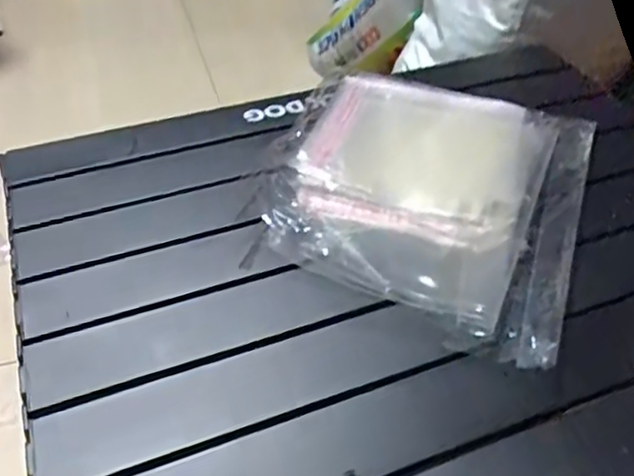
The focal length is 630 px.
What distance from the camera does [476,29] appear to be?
81.4cm

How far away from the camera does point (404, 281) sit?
45.8cm

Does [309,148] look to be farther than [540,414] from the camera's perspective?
Yes

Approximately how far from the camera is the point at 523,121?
1.968 feet

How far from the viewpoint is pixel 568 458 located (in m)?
0.373

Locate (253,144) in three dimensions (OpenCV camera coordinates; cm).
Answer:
(-5.8, -8.6, 57.9)

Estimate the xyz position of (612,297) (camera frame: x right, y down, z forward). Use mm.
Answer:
(213, 43, 456)

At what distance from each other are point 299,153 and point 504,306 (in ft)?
0.708

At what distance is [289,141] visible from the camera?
1.807 feet

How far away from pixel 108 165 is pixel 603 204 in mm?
425

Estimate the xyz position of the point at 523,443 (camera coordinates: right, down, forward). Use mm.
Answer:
(123, 123, 379)

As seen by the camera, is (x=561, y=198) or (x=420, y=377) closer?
(x=420, y=377)

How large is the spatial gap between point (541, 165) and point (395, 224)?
0.476ft

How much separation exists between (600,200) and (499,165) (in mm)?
86

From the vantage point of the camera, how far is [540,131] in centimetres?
59.0

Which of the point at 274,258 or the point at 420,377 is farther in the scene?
the point at 274,258

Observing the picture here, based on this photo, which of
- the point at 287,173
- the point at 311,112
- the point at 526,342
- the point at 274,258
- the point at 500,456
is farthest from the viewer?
the point at 311,112

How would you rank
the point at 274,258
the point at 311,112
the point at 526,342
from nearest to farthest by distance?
the point at 526,342
the point at 274,258
the point at 311,112

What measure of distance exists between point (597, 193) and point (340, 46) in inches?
38.09

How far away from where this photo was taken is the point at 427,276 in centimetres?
46.5

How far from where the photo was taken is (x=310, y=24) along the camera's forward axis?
7.320 ft

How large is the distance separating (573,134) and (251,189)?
0.304m

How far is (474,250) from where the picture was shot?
1.587 ft
